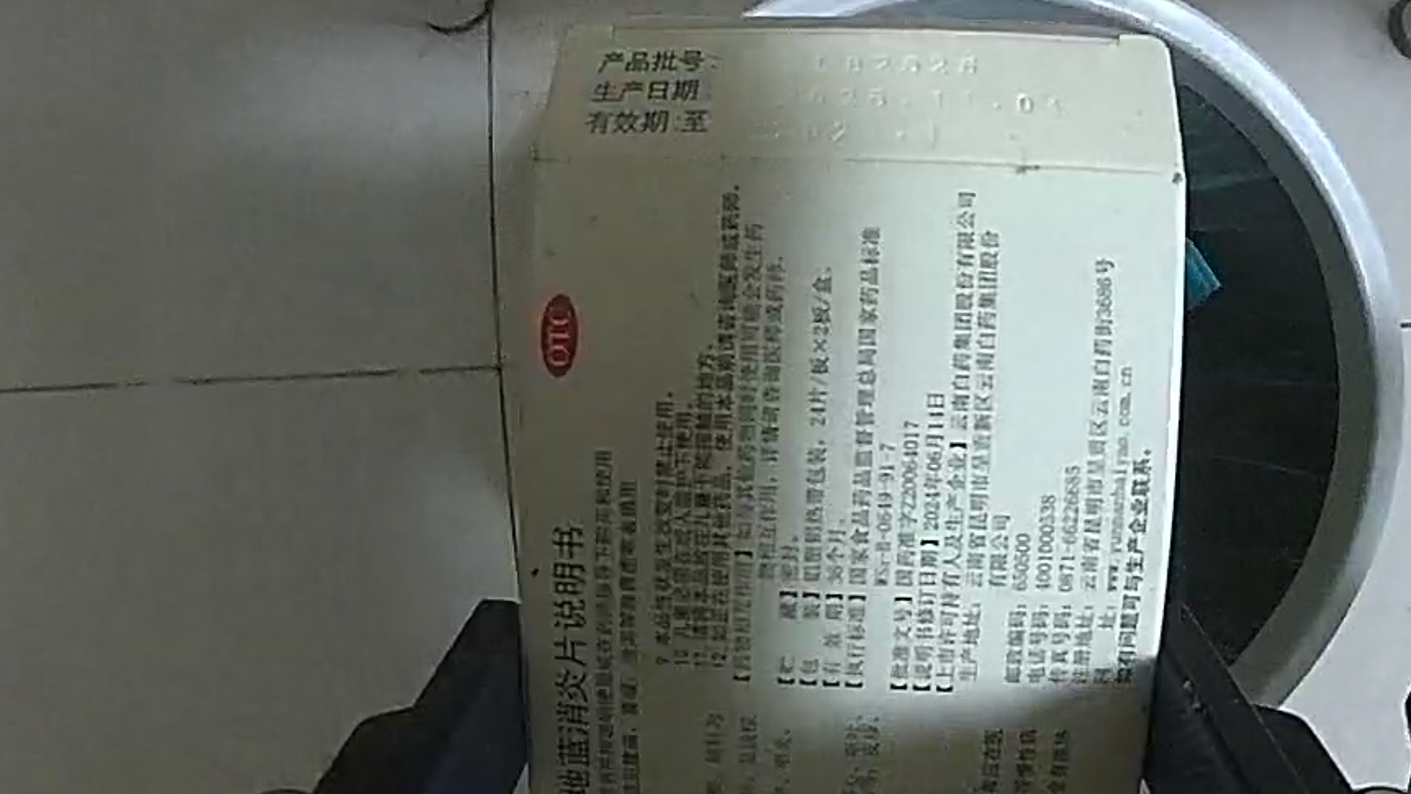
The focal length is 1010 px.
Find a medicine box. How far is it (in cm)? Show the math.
Location: (853, 547)
Edge pixels: (514, 551), (1169, 571)
Size in the image = sqrt((1169 - 514)^2 + (571 - 551)^2) = 655 px
True size: about 7.2 cm
Distance from the camera = focal length * true size / size in the image = 1010 * 7.2 / 655 = 11.1 cm
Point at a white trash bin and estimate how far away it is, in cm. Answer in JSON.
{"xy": [1344, 252], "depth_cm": 25.5}
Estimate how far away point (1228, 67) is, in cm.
24.0
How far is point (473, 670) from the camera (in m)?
0.100
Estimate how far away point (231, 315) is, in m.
0.506
